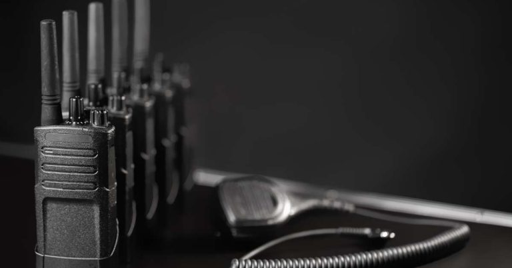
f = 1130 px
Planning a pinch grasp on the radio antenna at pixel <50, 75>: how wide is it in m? 0.012 metres
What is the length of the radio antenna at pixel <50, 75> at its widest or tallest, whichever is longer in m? 0.073 metres
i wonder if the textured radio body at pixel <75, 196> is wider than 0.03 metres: yep
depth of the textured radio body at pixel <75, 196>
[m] 0.784 metres
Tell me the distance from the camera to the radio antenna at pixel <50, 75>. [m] 0.778 metres
